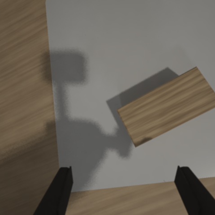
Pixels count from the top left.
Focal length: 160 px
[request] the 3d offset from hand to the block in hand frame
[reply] right 4.7 cm; up 2.2 cm; forward 6.2 cm
